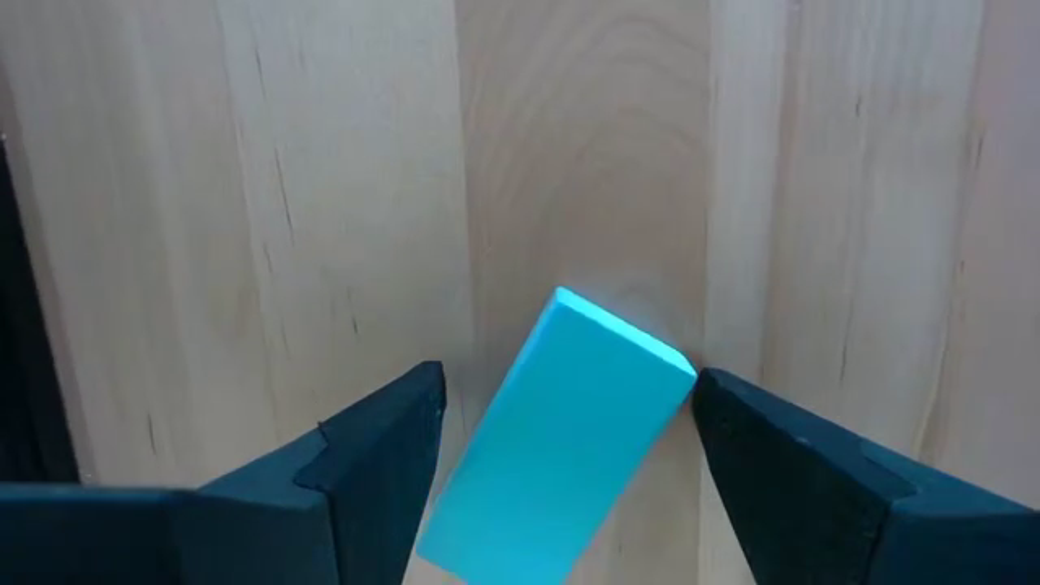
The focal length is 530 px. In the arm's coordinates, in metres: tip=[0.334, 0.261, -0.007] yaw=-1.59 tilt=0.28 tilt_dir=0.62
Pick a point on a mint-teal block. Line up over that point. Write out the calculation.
Mint-teal block: at (559, 439)
Going straight down, the gripper lands at: (573, 390)
Gap right in the image ≈ -0.002 m
Gap up in the image ≈ -0.006 m
Image right, in the arm's axes = (cos(yaw), sin(yaw)) = (cos(-1.59), sin(-1.59)) = (-0.019, -1.000)
Image up, in the arm's axes = (-sin(yaw), cos(yaw)) = (1.000, -0.019)
Move = gap right × image right + gap up × image up = -0.002 × (-0.019, -1.000) + (-0.006) × (1.000, -0.019) = (-0.006, 0.002) m
New position = tip + move = (0.334, 0.261) + (-0.006, 0.002) = (0.328, 0.263) m
Length of the move = √((-0.006)² + 0.002²) = 0.006 m
Already lined up (within 0.02 m)? 0.006 < 0.02, so yes
